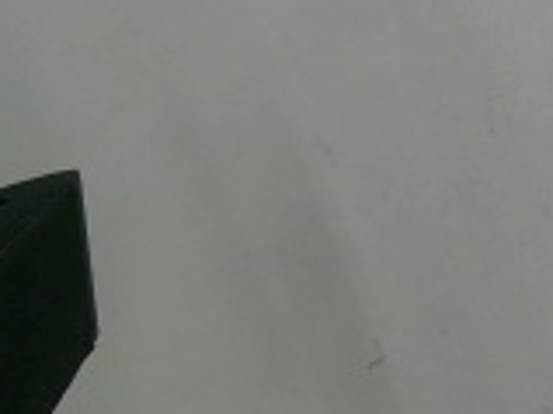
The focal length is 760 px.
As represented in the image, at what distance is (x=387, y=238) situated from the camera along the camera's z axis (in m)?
0.23

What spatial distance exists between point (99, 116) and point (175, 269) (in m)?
0.05

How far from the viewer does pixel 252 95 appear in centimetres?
23.6

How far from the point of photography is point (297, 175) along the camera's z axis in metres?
0.23

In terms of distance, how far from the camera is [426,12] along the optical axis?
23.8 centimetres

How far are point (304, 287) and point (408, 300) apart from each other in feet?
0.10

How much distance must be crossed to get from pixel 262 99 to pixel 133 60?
0.04 metres

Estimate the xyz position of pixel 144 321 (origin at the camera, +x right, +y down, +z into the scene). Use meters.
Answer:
(-0.038, 0.033, 0.229)

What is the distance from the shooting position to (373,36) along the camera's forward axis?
23.8 cm

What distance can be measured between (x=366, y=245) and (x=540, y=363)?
6.3cm

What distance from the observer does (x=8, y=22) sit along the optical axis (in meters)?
0.24

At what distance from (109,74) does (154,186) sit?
0.04m

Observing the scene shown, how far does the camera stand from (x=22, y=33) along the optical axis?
0.24 m

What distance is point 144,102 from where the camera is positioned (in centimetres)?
23.7

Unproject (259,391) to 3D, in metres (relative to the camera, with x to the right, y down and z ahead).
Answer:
(-0.004, 0.053, 0.225)

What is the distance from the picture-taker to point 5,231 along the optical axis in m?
0.08

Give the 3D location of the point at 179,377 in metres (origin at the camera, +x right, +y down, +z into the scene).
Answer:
(-0.027, 0.049, 0.227)

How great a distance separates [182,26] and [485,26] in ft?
0.32
